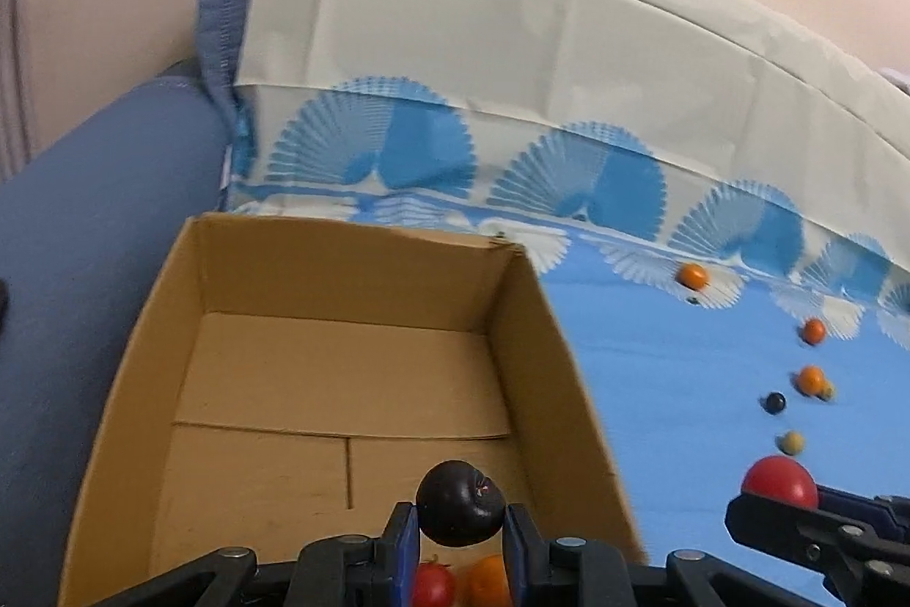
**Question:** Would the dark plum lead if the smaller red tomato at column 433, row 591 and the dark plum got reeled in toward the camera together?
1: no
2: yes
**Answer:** 2

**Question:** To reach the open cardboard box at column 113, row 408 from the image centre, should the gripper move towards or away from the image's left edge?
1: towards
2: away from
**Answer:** 1

